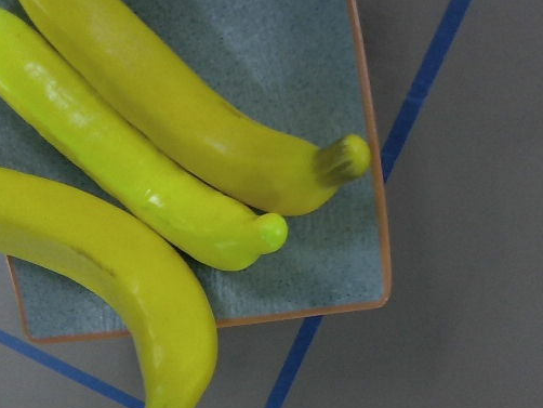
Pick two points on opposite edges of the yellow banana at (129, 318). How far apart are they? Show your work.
Actual size ≈ 14.6 cm
Endpoints: (6, 168), (197, 401)
Size in pixels = √((197 - 6)² + (401 - 168)²) = 301 px
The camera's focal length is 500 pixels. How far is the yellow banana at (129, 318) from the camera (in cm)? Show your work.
Distance from the camera = focal length × actual size / size in pixels = 500 × 14.6 / 301 = 24.3 cm
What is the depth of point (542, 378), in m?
0.299
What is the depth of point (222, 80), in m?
0.257
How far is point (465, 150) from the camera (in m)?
0.281
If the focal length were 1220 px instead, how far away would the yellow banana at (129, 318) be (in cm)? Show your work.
Distance from the camera = focal length × actual size / size in pixels = 1220 × 14.6 / 301 = 59.2 cm
